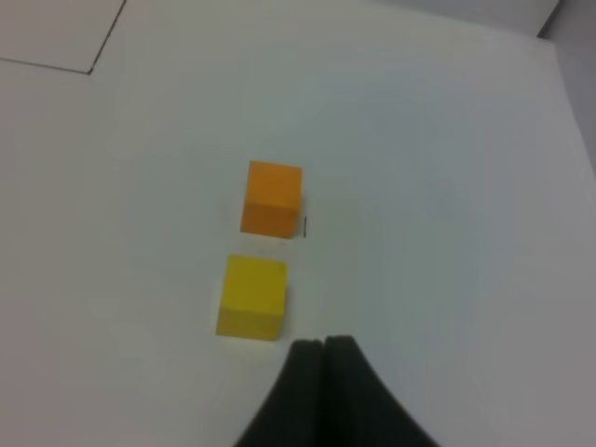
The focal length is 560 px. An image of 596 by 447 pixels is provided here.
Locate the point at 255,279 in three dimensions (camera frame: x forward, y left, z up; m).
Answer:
(0.362, 0.026, -0.034)

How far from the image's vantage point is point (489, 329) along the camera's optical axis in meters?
0.410

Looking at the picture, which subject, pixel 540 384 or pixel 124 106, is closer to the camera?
pixel 540 384

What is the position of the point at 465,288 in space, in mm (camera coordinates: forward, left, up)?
(430, -129, -47)

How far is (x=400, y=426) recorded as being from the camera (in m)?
0.083

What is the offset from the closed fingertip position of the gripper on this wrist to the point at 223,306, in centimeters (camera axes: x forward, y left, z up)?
(22.9, 4.9, -1.9)

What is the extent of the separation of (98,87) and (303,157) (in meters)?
0.192

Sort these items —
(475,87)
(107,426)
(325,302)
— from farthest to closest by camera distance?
1. (475,87)
2. (325,302)
3. (107,426)

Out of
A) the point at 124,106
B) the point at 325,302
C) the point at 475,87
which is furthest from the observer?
the point at 475,87

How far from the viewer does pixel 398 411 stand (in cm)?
8.5

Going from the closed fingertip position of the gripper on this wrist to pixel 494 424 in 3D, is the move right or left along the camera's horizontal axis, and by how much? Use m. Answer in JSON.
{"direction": "right", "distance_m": 0.123}

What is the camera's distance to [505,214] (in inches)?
19.12

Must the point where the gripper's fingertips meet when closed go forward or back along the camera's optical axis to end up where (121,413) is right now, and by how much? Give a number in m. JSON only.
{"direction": "forward", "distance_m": 0.212}

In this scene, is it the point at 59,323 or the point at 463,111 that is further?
the point at 463,111

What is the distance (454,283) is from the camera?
43.1 cm

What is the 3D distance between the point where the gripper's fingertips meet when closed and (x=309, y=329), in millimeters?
271

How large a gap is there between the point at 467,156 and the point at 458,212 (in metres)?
0.074

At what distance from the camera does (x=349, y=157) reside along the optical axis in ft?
1.637

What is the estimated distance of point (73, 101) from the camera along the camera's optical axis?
48.3cm

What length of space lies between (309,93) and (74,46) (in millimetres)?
221

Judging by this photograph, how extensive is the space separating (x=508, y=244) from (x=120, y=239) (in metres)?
0.307

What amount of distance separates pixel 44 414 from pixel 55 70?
0.312m

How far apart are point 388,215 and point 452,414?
166 mm

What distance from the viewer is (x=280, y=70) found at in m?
0.559

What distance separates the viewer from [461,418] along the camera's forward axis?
36.4 centimetres

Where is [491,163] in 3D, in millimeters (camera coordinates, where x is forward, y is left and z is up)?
(524, -181, 59)
